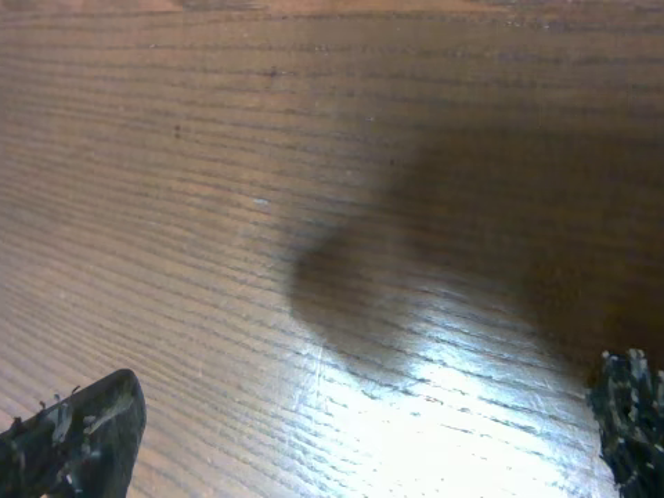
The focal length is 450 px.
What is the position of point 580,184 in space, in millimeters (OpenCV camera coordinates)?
(54, -14, 94)

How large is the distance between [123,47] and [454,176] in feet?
0.39

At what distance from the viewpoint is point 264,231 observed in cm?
13.2

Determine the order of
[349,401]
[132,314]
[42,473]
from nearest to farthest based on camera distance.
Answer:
1. [42,473]
2. [349,401]
3. [132,314]

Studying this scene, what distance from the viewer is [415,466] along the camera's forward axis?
0.385ft

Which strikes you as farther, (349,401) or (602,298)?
(349,401)

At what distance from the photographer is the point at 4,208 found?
0.19m

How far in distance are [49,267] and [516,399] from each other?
0.572ft

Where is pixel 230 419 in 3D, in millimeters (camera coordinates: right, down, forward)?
(-32, 55, 145)

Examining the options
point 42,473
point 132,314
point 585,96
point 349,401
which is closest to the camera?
point 42,473

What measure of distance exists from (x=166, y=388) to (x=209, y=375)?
21mm

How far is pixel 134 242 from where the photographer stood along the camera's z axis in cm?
15.7

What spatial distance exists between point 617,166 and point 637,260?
20 mm

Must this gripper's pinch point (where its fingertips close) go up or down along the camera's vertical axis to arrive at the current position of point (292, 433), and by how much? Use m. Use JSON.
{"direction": "down", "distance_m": 0.021}

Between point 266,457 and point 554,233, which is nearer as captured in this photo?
point 554,233

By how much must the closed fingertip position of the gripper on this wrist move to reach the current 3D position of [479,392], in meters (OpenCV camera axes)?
(0.031, 0.001, 0.013)

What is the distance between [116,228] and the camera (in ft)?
0.53

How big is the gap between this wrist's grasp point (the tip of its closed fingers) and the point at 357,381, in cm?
2.8

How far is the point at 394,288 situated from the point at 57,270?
137mm

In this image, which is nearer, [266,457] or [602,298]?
[602,298]

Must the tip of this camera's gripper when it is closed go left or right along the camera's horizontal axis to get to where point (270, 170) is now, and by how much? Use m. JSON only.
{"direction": "left", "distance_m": 0.022}

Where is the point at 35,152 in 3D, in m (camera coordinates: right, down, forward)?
(-0.114, -0.037, 0.177)

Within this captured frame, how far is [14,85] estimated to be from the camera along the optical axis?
0.18 m

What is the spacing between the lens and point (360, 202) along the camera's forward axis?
118 millimetres

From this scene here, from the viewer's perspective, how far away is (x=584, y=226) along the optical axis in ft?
0.31

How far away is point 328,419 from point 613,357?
0.247ft

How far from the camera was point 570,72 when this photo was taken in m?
0.09
